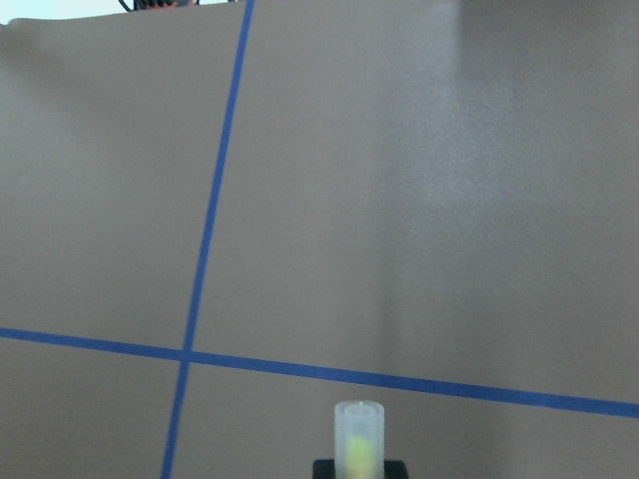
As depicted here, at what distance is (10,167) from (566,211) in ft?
2.00

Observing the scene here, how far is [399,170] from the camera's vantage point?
43.2cm

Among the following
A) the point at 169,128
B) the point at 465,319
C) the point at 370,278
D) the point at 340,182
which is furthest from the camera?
the point at 169,128

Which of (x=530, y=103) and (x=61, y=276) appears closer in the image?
(x=530, y=103)

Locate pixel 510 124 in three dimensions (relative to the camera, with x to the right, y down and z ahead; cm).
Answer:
(17.3, -10.3, 41.7)

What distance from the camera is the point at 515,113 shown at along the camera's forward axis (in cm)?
41.9

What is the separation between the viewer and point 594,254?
1.218 ft

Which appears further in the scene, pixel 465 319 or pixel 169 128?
pixel 169 128

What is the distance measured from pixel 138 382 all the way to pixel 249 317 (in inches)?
4.90

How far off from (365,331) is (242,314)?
117mm

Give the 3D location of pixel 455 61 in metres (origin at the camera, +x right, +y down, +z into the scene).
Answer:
(0.133, -0.172, 0.448)

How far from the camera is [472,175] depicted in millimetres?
414

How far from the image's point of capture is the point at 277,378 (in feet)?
1.33

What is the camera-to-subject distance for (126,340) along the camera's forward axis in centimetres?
45.2

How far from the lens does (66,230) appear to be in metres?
0.51

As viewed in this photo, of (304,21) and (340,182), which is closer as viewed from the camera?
(340,182)

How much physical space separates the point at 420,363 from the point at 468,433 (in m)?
0.06

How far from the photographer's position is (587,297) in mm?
364

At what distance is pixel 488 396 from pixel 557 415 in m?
0.05

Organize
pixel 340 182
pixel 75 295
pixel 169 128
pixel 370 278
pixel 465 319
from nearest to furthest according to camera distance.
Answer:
1. pixel 465 319
2. pixel 370 278
3. pixel 340 182
4. pixel 75 295
5. pixel 169 128

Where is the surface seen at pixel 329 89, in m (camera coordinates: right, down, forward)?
(0.011, -0.153, 0.475)

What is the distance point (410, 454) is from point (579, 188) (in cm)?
26.1

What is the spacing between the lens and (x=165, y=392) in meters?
0.43
